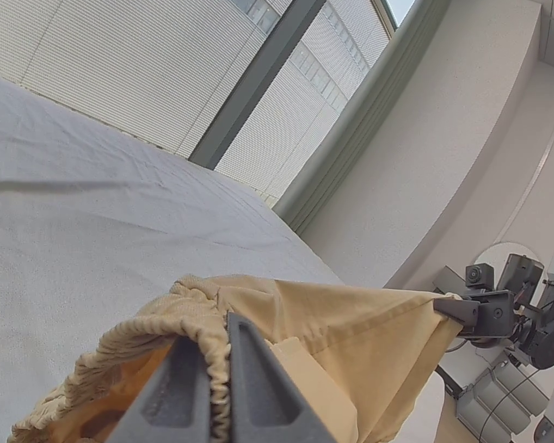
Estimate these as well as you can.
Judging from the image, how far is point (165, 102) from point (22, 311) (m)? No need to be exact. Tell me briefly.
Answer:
Measured in 3D, the distance from point (165, 102) to point (22, 311) is 1.2 m.
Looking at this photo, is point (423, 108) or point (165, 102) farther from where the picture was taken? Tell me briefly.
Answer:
Of point (423, 108) and point (165, 102), the one with the larger depth is point (423, 108).
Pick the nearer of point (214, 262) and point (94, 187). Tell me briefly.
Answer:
In the depth comparison of point (214, 262) and point (94, 187), the closer one is point (94, 187).
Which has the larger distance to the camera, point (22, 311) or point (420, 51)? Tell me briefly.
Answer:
For point (22, 311) versus point (420, 51), the deeper object is point (420, 51).
